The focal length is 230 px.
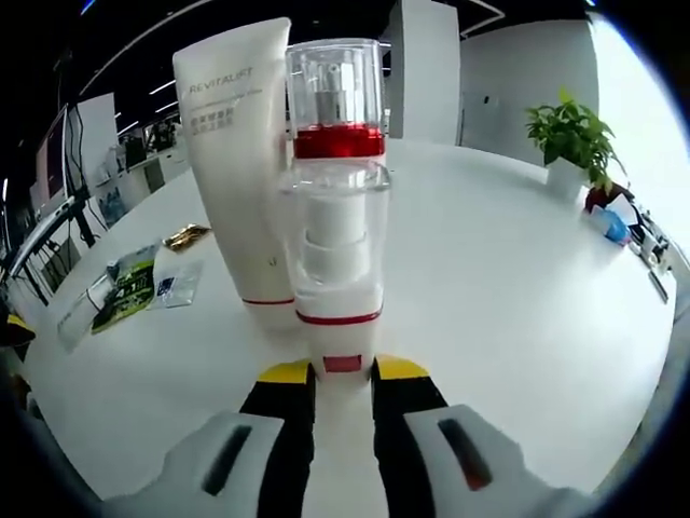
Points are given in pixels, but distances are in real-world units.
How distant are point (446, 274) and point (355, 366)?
0.150m

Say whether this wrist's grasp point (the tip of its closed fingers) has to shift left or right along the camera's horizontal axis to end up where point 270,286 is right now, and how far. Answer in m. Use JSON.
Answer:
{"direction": "left", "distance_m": 0.054}

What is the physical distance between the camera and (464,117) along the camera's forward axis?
2264 mm

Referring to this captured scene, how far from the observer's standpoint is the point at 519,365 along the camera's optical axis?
0.381 ft

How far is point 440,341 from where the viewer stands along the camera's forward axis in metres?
0.144

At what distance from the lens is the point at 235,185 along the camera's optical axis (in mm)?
91

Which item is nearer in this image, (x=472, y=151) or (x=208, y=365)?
(x=208, y=365)

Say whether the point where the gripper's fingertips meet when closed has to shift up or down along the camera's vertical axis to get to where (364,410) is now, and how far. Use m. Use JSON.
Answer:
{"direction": "down", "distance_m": 0.033}

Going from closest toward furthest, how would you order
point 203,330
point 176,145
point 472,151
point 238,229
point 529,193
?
point 238,229 < point 203,330 < point 529,193 < point 472,151 < point 176,145

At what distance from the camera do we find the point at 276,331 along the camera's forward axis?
15.5cm

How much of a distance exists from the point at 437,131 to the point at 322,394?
285.4 centimetres

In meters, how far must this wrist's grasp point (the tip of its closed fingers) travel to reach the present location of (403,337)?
0.038

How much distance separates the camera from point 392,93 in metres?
2.193

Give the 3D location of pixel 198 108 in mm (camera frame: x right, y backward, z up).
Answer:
(-64, -69, 67)

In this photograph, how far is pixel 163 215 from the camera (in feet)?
1.140

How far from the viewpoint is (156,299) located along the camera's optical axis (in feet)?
0.568

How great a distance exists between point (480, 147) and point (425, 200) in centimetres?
285.5

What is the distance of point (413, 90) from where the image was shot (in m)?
1.891

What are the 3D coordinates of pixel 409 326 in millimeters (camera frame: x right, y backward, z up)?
(48, -157, -50)

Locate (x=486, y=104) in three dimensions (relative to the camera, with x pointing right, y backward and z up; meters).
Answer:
(1.758, -1.883, 1.888)

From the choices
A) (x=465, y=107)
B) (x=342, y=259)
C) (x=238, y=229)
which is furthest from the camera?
(x=465, y=107)

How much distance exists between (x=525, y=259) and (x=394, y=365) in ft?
0.788

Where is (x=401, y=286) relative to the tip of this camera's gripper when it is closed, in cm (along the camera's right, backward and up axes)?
(3.9, -6.2, 3.1)

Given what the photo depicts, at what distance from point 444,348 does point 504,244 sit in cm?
18.7

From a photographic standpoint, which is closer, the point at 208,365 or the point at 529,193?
the point at 208,365

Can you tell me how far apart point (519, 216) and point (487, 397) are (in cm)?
34.1
